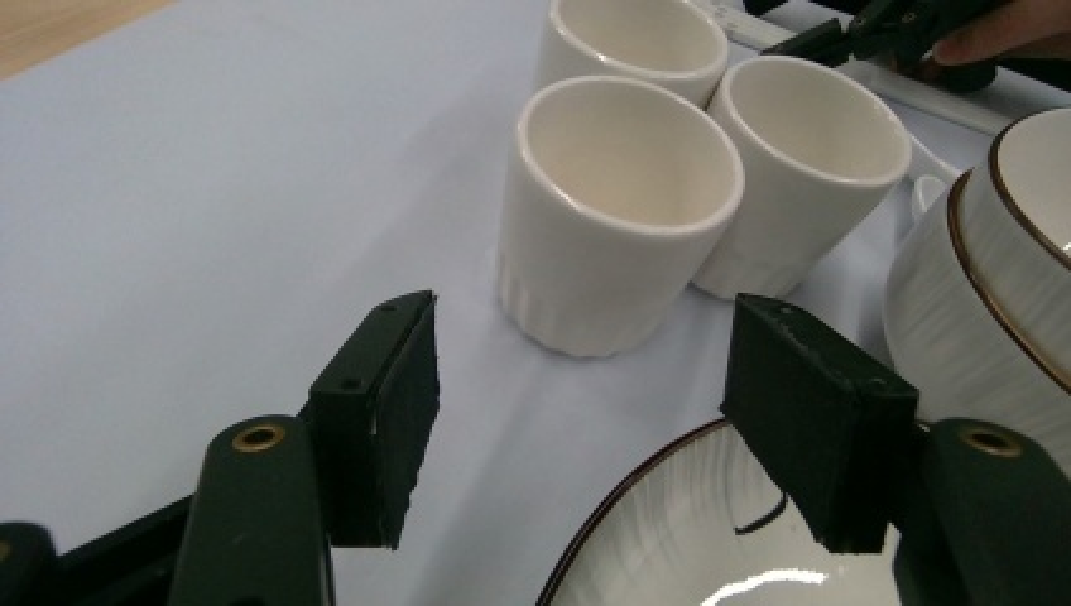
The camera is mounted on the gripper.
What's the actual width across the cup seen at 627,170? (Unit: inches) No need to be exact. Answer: 2 inches
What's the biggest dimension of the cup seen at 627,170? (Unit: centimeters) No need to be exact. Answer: 8 centimeters
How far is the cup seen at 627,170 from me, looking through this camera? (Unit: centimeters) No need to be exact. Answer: 18 centimeters
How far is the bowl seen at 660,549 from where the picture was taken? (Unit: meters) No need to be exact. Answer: 0.13 meters
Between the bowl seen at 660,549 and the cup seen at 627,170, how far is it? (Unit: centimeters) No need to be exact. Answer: 11 centimeters
